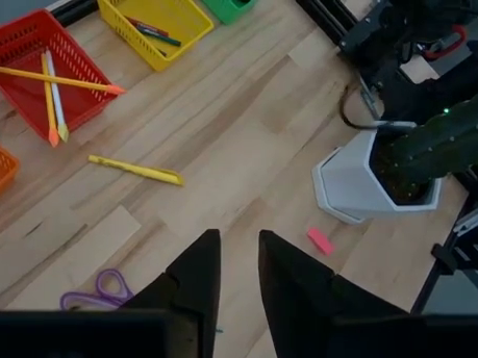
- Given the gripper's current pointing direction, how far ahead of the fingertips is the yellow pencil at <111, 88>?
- 0.349m
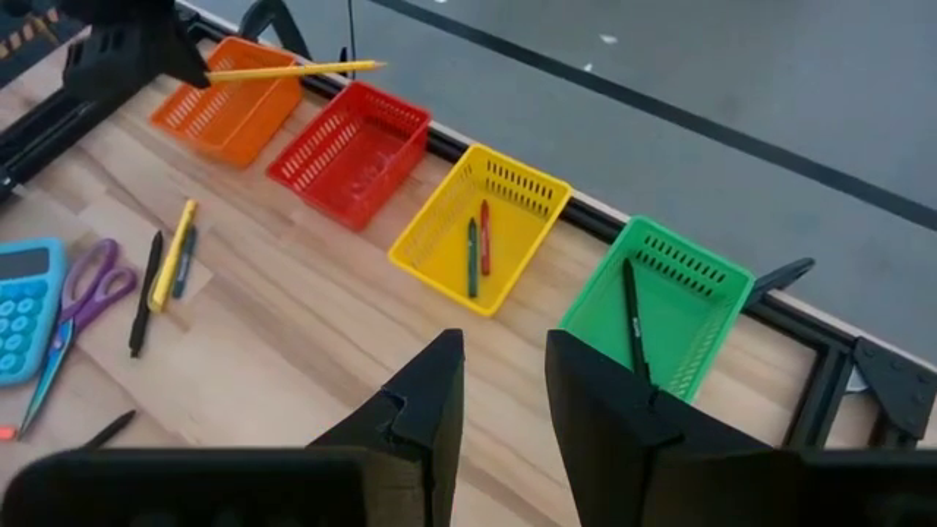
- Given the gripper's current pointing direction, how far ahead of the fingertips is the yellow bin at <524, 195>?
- 0.391m
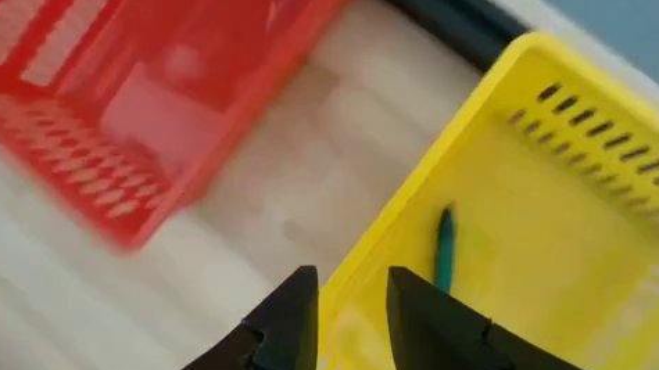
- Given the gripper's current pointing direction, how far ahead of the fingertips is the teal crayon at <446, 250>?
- 0.079m
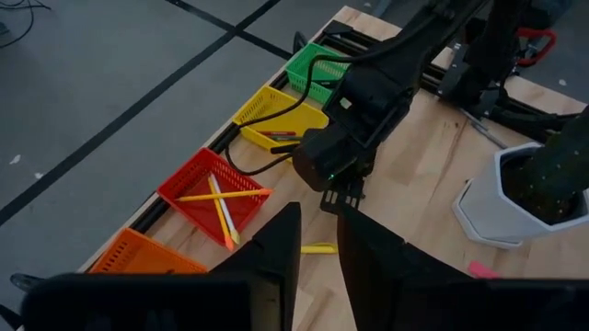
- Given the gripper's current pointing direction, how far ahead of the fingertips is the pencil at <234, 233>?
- 0.284m
